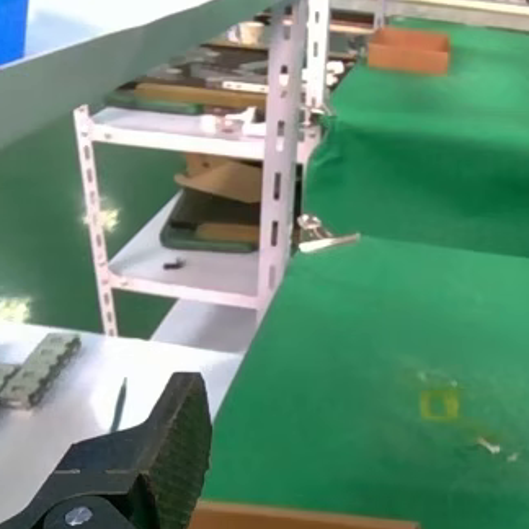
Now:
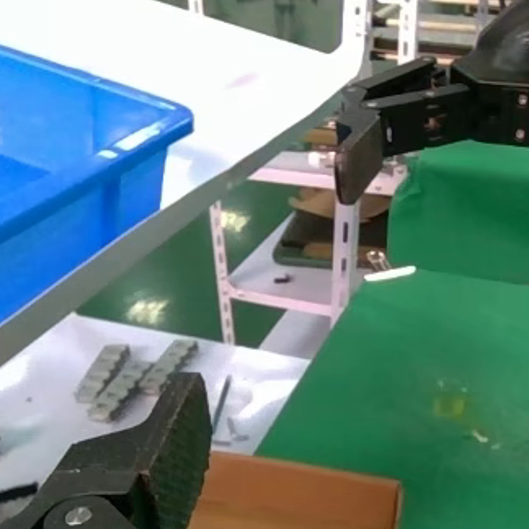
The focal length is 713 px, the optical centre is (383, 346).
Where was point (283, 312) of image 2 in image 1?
[173, 303]
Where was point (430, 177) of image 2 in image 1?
[349, 138]
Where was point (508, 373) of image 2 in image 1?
[503, 358]
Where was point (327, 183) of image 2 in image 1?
[229, 150]
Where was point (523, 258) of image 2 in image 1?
[457, 232]
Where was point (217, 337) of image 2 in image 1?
[100, 331]
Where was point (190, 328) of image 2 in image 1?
[63, 324]
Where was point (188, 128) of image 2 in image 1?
out of view
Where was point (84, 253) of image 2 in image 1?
out of view
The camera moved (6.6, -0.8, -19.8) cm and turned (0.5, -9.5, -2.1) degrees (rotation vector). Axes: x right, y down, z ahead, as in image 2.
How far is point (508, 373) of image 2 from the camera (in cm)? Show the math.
Same point in image 1: (503, 358)
Lens distortion: small
With the camera's turn undone = (503, 358) rotated by (-0.5, 9.5, 2.1) degrees = (629, 372)
Parallax in x = 629 − 508 = 121 px
Pixels from centre = 629 − 383 = 246 px
Depth = (focal length × move right − pixels from centre × move ahead) ÷ parallax = (713 × 6.6 − 246 × (-19.8)) ÷ 121 = (4705.8 − (-4870.8)) ÷ 121 = 9576.6 ÷ 121 = 79.1 cm
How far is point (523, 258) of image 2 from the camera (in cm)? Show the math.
Same point in image 1: (457, 232)
Lens distortion: small
With the camera's turn undone = (457, 232) rotated by (-0.5, 9.5, 2.1) degrees = (584, 240)
Parallax in x = 584 − 523 = 61 px
Pixels from centre = 584 − 383 = 201 px
Depth = (focal length × move right − pixels from centre × move ahead) ÷ parallax = (713 × 6.6 − 201 × (-19.8)) ÷ 61 = (4705.8 − (-3979.8)) ÷ 61 = 8685.6 ÷ 61 = 142.4 cm
